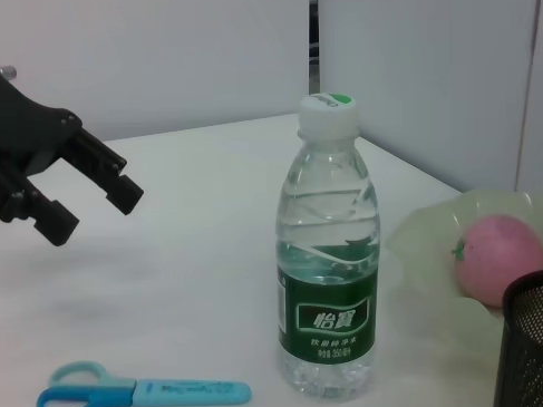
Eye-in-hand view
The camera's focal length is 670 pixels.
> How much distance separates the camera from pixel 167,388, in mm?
407 millimetres.
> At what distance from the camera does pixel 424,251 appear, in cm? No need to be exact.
49 centimetres.
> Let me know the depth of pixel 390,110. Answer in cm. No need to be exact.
78 centimetres.
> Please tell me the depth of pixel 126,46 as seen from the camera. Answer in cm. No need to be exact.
83 centimetres.
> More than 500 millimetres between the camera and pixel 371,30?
Yes.
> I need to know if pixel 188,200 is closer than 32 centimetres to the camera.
No.
